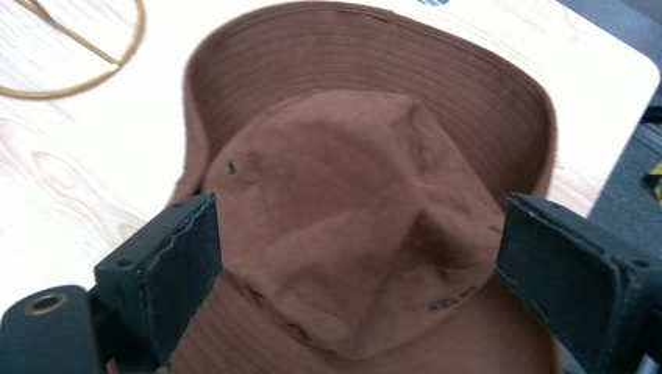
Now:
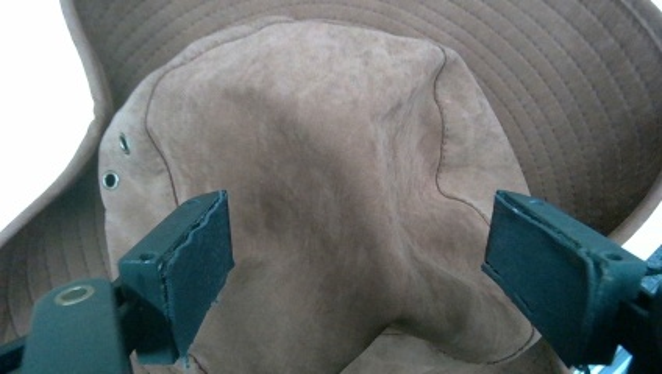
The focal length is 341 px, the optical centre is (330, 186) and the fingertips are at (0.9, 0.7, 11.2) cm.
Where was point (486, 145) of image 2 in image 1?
[448, 155]
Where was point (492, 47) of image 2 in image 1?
[439, 104]
